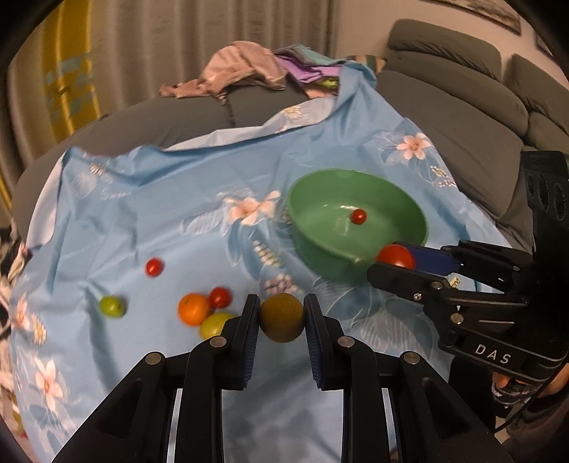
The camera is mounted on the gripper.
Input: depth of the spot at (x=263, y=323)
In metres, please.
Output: 0.105 metres, roughly.
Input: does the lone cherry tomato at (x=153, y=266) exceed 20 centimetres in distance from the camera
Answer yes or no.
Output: yes
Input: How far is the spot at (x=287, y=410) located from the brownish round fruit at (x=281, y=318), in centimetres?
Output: Estimated: 15.0 centimetres.
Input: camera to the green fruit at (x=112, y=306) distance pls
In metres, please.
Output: Around 0.222 metres.
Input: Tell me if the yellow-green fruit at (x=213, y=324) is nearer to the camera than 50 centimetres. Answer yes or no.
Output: yes
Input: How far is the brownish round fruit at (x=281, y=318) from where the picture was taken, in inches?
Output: Its depth is about 4.0 inches.
